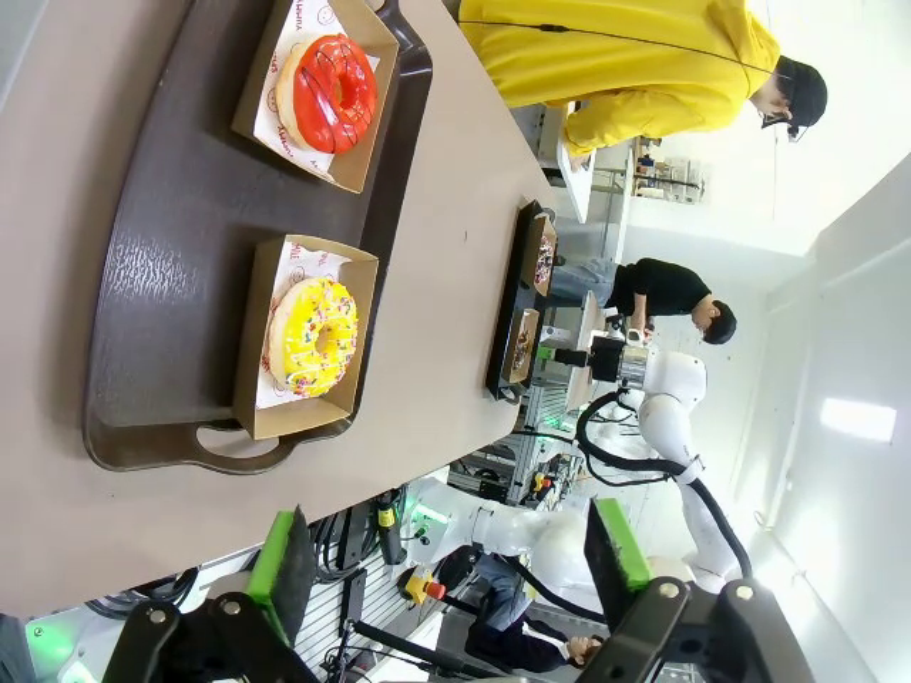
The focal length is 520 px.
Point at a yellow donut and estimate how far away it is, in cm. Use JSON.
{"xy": [315, 320], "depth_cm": 37.8}
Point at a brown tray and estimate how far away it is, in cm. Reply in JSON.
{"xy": [207, 192], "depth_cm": 29.3}
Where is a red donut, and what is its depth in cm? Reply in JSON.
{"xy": [328, 81], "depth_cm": 31.7}
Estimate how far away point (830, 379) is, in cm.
307.3
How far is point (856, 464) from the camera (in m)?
2.464
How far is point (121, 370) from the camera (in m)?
0.260
